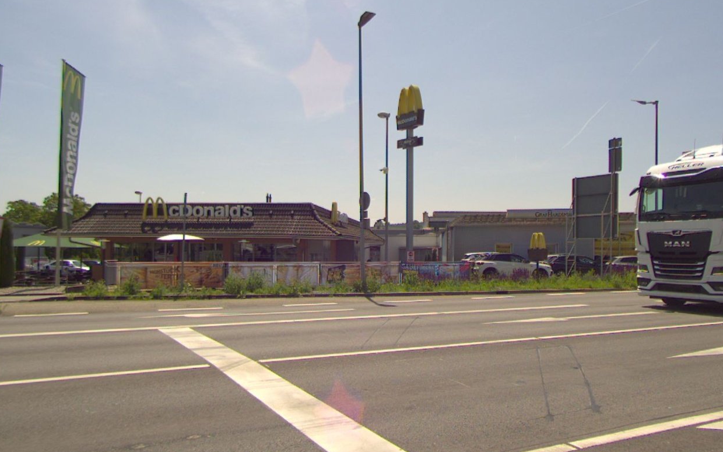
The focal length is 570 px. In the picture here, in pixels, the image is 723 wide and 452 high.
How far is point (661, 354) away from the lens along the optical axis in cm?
809

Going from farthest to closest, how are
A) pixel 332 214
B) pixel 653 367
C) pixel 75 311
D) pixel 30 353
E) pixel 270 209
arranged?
1. pixel 332 214
2. pixel 270 209
3. pixel 75 311
4. pixel 30 353
5. pixel 653 367

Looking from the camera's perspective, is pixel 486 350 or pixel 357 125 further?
pixel 357 125

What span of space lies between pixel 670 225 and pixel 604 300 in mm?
3206

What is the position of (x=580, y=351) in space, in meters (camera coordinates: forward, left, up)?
(8.00, -3.04, -1.68)

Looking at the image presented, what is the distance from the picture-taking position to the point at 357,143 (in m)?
19.3

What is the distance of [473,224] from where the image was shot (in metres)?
40.7

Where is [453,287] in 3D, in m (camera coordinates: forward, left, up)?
(19.46, -3.10, -2.02)

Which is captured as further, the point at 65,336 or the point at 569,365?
the point at 65,336

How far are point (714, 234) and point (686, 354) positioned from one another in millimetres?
6397

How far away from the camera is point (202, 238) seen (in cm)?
3010

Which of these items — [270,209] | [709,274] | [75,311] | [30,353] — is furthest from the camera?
[270,209]

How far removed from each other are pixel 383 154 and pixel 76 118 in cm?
1379

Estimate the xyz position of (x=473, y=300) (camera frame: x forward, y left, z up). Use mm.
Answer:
(16786, -3268, -2074)

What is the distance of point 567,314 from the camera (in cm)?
1262

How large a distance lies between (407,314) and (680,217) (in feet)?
22.8

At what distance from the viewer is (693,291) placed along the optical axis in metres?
13.3

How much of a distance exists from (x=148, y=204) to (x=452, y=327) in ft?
81.5

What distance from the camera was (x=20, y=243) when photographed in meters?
35.6

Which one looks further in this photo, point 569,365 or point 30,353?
point 30,353

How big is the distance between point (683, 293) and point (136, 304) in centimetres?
1447

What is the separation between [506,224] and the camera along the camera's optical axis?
40448 mm

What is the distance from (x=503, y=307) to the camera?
14.5 metres
